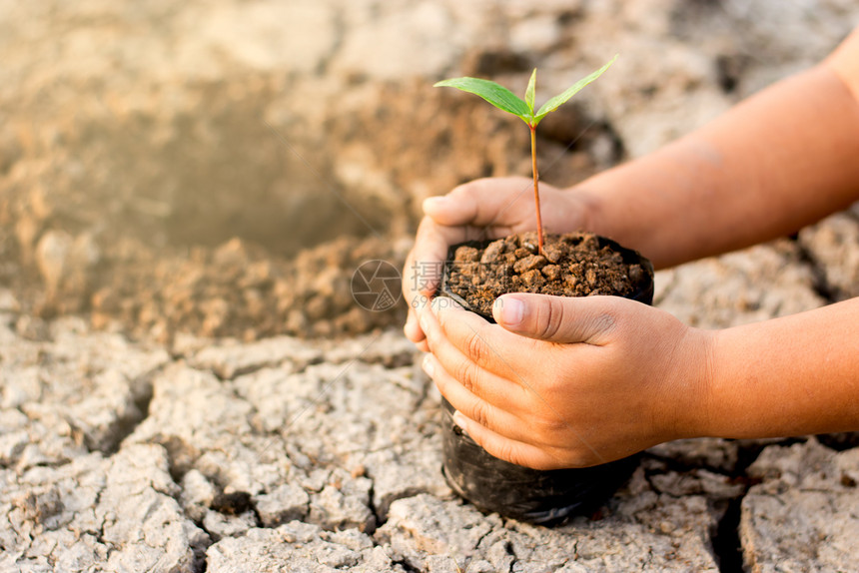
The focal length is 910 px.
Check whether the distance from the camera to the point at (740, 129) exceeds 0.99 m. no
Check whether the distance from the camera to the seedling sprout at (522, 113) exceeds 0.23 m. yes
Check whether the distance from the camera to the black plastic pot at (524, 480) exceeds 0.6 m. no
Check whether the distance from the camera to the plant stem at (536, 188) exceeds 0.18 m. yes
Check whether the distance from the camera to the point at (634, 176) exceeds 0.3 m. yes
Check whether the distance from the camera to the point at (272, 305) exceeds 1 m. no
